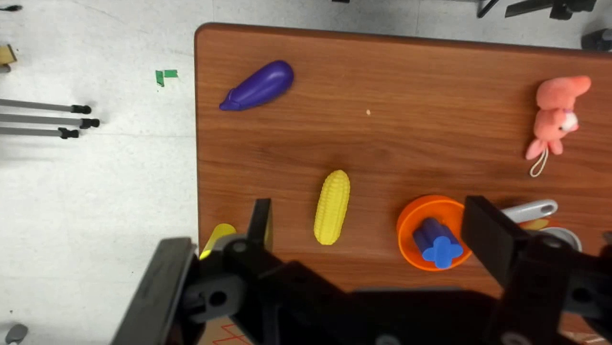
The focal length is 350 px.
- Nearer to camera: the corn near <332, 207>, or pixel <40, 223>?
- Between the corn near <332, 207> and pixel <40, 223>, the one that comes first in depth is the corn near <332, 207>.
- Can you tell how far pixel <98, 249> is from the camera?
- In camera coordinates, pixel <98, 249> has a depth of 143.4 centimetres.
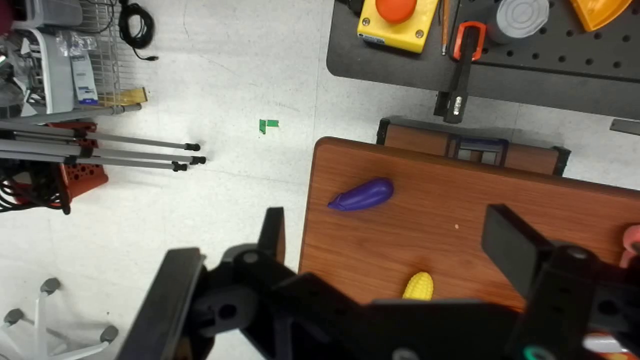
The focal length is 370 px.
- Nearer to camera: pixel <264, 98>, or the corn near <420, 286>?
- Between pixel <264, 98> and the corn near <420, 286>, the one that comes first in depth is the corn near <420, 286>.
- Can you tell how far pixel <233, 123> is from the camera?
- In camera coordinates, pixel <233, 123> has a depth of 137.7 centimetres.
